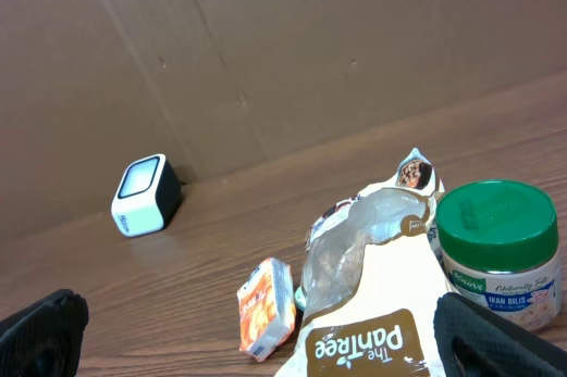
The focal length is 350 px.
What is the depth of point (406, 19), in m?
0.507
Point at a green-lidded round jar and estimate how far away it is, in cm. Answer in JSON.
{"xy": [495, 213], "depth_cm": 22.1}
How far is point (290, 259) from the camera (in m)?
0.393
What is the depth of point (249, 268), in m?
0.405
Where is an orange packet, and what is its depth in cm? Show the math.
Location: (266, 300)
Edge pixels: (264, 260), (268, 354)
Apparent span = √((268 − 264)² + (354 − 260)²) = 94 px
Physical span ≈ 8.0 cm
Depth = focal length × physical span / apparent span = 350 × 8.0 / 94 = 29.8 cm
